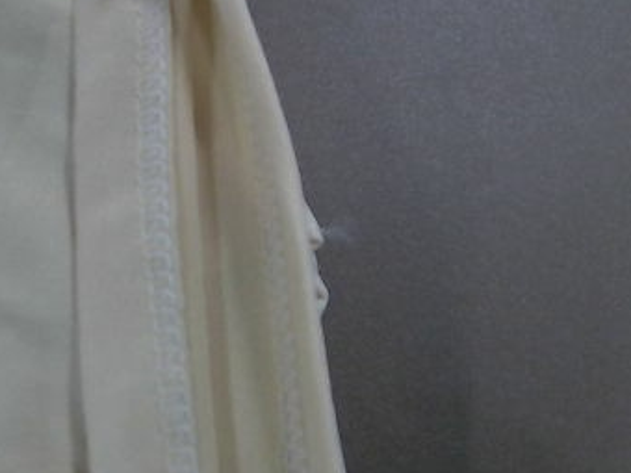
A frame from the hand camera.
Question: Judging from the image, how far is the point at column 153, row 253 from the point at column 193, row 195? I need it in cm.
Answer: 1.4

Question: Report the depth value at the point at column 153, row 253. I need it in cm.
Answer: 17.0

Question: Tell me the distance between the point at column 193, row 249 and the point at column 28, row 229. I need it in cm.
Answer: 3.4

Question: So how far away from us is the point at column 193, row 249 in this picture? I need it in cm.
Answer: 17.0

